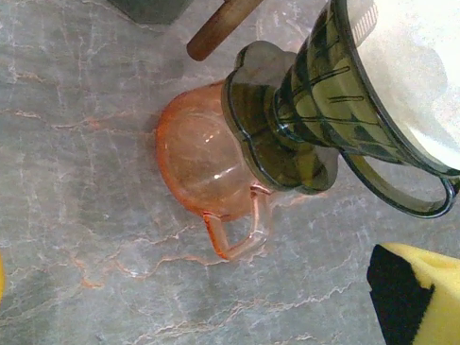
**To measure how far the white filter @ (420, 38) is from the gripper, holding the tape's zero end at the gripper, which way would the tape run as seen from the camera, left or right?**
right

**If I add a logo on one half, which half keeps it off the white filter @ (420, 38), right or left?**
left

